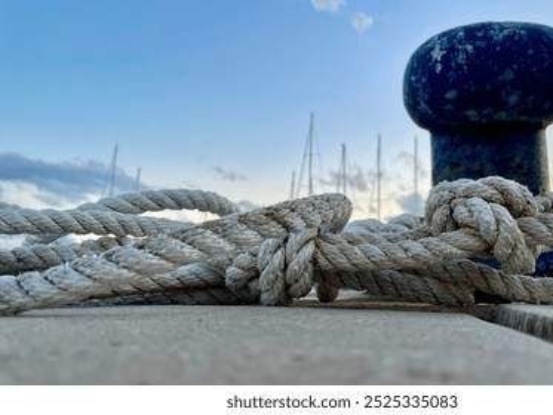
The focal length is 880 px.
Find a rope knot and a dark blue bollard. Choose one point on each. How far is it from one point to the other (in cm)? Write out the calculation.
Rope knot: pixel (487, 217), depth ~ 79.6 cm
Dark blue bollard: pixel (510, 123), depth ~ 105.3 cm
Gap across the image ~ 12.9 cm
Depth gap = 105.3 - 79.6 = 25.7 cm
Straight-line distance = sqrt(gap across the image**2 + depth gap**2) = sqrt(12.9**2 + 25.7**2) = 28.8 cm
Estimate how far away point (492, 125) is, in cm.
105.3
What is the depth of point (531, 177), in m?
1.06
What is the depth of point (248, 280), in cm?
85.6
